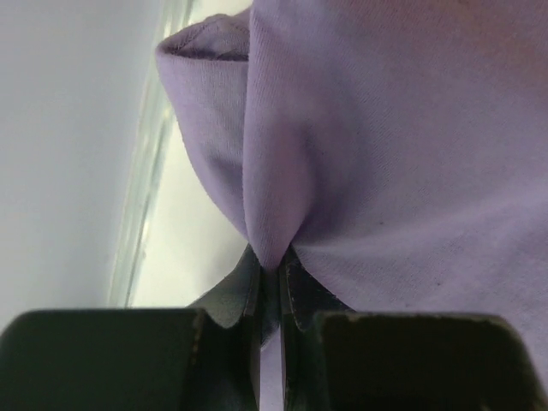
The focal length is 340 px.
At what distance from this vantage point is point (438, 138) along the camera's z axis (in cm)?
13.2

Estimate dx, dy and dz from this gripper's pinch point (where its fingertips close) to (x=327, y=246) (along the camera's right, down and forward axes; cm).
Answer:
(2.6, 0.1, 0.1)

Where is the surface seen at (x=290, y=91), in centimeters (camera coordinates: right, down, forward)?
(0.7, -4.2, 12.3)

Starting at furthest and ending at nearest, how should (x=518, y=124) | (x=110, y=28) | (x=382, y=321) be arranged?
(x=110, y=28), (x=518, y=124), (x=382, y=321)

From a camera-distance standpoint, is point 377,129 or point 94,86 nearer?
point 377,129

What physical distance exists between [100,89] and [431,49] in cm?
19.9

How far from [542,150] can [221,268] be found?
17.6 cm

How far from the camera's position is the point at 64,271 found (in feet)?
0.97

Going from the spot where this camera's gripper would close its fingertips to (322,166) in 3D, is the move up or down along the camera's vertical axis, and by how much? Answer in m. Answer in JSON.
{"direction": "up", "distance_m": 0.034}

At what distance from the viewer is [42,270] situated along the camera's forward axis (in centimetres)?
27.5

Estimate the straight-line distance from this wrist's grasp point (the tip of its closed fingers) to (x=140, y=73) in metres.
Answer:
0.15

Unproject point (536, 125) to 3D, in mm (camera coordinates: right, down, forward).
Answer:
(93, -28, 116)

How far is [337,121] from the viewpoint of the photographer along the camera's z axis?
0.446ft

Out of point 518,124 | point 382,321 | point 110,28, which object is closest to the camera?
point 382,321

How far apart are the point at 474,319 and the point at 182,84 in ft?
0.41

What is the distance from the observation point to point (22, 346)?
0.03 metres

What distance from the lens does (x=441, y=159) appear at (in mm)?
134

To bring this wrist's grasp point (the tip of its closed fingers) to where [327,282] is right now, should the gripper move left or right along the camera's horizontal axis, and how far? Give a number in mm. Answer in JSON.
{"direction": "right", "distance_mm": 27}

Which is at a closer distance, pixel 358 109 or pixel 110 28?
pixel 358 109

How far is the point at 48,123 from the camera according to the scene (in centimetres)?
21.3

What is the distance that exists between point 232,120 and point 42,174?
0.17 m

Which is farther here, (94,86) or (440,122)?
(94,86)

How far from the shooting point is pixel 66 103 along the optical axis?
8.42 inches

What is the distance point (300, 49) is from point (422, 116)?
2.15 inches

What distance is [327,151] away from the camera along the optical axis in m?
0.14

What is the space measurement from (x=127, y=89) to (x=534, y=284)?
0.25 meters

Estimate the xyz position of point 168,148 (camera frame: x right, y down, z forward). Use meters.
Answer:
(-0.067, -0.037, 0.216)
